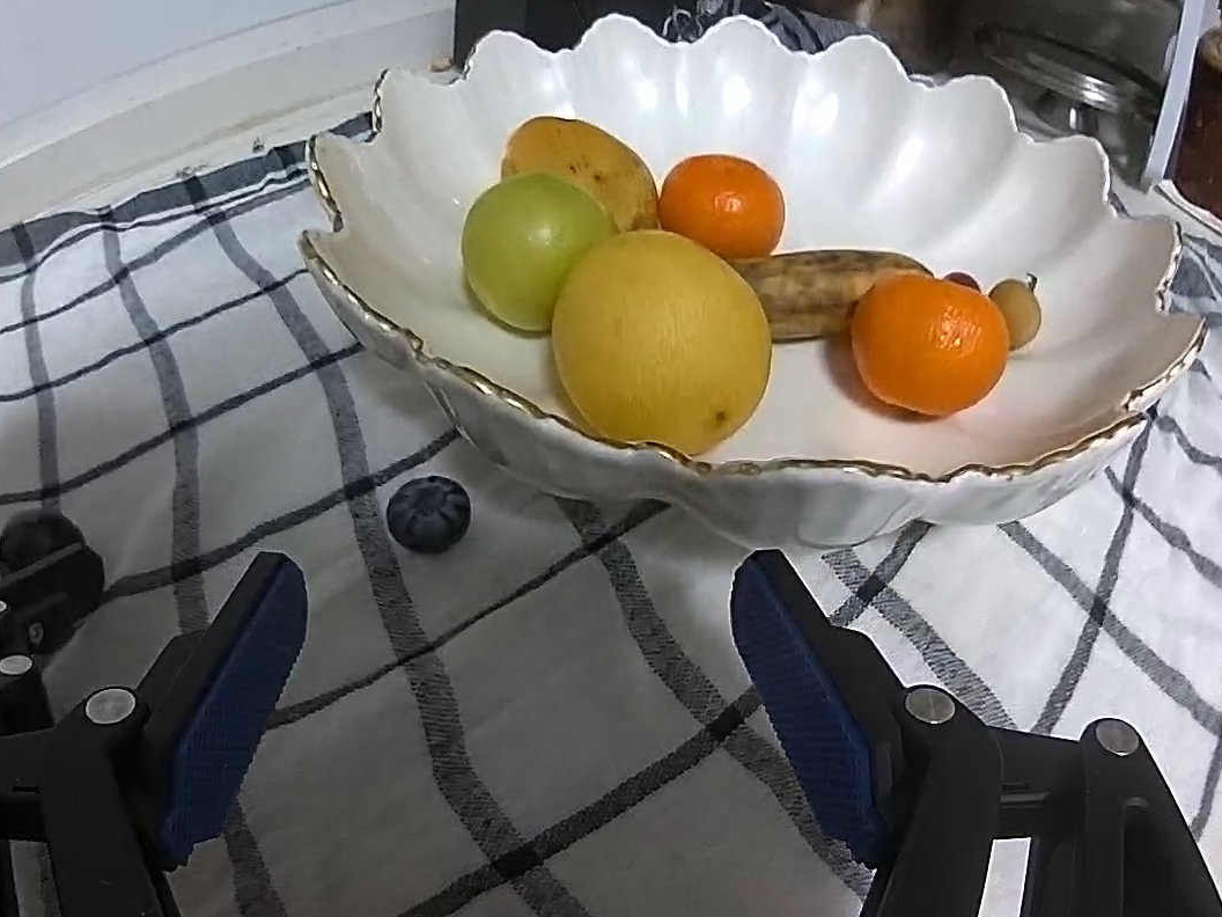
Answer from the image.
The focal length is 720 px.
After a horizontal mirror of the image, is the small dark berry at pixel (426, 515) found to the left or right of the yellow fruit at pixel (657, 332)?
right

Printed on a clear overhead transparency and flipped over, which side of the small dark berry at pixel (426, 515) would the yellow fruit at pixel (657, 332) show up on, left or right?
left

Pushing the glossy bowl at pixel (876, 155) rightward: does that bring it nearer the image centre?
no

